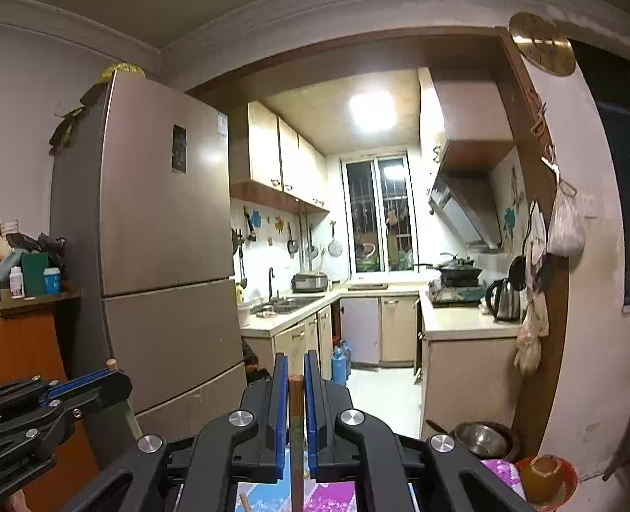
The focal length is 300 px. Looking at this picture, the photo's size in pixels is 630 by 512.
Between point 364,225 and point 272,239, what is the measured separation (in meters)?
1.141

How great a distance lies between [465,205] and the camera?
1.736 meters

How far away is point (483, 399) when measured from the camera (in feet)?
3.841

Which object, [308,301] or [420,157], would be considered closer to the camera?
[308,301]

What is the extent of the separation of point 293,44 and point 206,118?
587 millimetres

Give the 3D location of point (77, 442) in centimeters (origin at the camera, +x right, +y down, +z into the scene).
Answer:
(-79.7, 61.4, 60.1)

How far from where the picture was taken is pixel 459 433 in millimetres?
1096

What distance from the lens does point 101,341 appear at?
2.131ft

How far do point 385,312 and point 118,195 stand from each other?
2.500 meters

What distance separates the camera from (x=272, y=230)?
9.370ft

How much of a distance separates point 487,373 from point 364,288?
6.218 ft

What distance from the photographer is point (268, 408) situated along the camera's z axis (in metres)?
0.083

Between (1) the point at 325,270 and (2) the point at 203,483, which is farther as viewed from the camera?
(1) the point at 325,270

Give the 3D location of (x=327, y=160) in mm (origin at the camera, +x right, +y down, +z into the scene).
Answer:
(160, -1133, 3379)

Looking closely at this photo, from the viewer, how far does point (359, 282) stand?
3.264m

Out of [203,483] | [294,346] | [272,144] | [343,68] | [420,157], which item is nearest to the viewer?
[203,483]

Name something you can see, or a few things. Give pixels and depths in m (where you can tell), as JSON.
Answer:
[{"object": "fridge", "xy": [164, 253], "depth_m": 0.820}, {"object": "orange dish", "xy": [547, 479]}, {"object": "metal bowl", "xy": [482, 438], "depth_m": 1.046}]

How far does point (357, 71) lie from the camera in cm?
128.6
